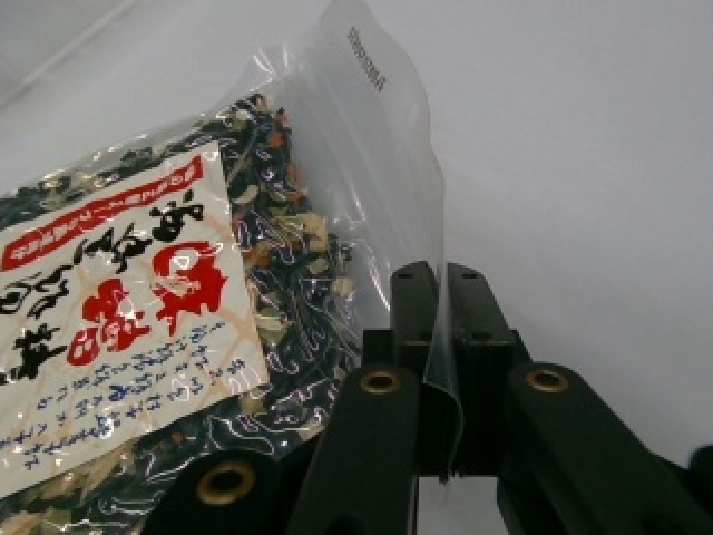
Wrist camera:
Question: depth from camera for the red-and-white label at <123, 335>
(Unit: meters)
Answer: 0.143

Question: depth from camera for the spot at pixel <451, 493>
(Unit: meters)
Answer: 0.093

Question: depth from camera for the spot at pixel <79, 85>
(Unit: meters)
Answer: 0.274

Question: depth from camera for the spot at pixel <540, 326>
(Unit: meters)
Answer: 0.131

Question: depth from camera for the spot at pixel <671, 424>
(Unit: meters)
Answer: 0.109

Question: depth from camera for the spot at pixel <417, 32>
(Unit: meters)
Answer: 0.217

